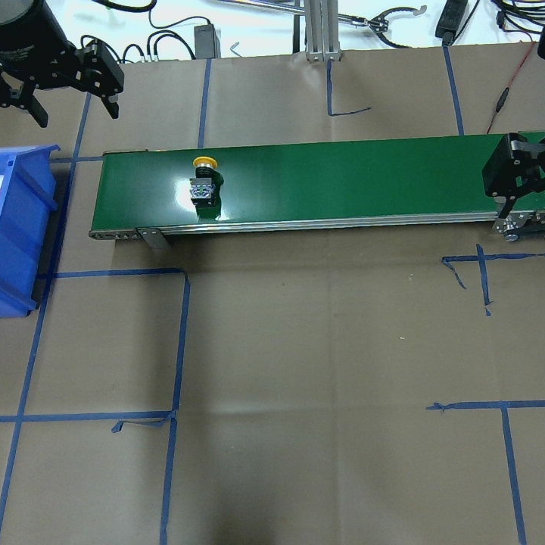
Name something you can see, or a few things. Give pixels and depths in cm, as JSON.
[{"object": "aluminium frame post", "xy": [322, 18], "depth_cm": 97.8}, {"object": "red black power wire", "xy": [502, 100], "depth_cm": 100.4}]
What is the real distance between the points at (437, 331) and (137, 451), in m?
0.486
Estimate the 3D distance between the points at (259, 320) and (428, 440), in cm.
31.7
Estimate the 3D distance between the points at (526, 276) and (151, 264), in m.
0.628
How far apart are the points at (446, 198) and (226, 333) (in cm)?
41.1
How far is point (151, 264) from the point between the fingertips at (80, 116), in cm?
29.6
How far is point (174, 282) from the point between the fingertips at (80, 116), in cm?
31.0
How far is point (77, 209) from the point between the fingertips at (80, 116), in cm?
31.9
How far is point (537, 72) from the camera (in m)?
1.031
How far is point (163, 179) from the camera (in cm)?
89.7
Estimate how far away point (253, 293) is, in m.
0.872
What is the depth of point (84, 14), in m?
1.293
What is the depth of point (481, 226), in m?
0.894
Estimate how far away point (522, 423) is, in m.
0.766
